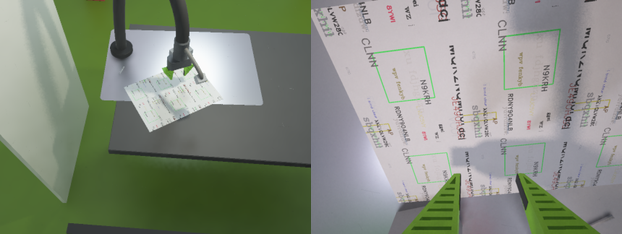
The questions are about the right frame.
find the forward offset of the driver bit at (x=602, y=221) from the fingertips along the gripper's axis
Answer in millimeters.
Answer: About 35 mm
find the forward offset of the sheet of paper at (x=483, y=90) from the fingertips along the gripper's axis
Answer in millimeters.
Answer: About 40 mm
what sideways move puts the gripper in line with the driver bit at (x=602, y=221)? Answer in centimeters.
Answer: 17.4 cm to the right
